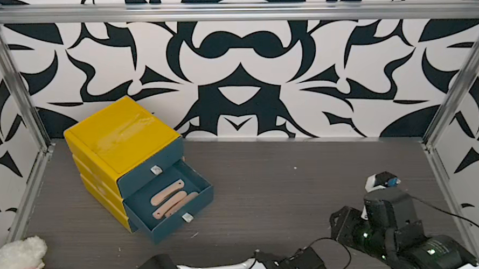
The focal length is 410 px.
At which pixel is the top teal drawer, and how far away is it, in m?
(167, 159), 0.907 m
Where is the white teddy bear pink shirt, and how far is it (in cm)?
(1, 255), 88.1 cm
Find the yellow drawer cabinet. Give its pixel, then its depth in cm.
(115, 140), 93.3 cm
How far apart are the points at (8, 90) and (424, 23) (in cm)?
107.4
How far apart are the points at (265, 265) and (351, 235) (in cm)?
17.0
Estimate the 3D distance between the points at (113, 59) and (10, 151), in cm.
37.0
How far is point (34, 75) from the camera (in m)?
1.102
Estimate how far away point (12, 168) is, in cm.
110.9
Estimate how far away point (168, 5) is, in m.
0.949
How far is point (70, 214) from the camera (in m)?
1.063
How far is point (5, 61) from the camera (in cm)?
101.9
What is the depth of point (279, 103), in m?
1.175
